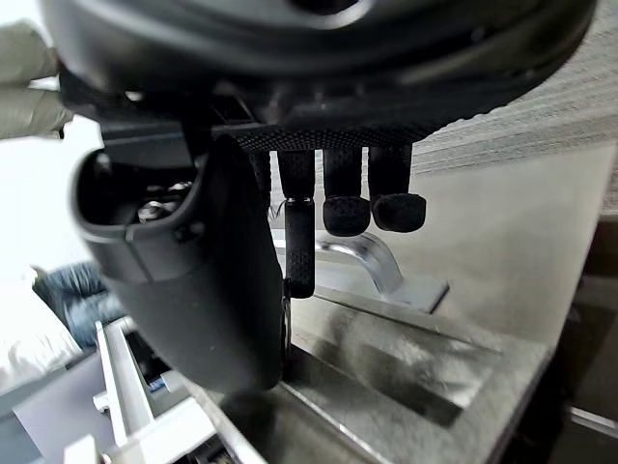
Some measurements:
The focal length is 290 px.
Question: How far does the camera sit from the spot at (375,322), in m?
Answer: 0.113m

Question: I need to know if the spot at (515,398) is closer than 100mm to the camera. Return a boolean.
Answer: true

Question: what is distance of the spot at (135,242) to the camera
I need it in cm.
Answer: 4.8cm

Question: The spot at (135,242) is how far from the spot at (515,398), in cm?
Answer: 9.0cm

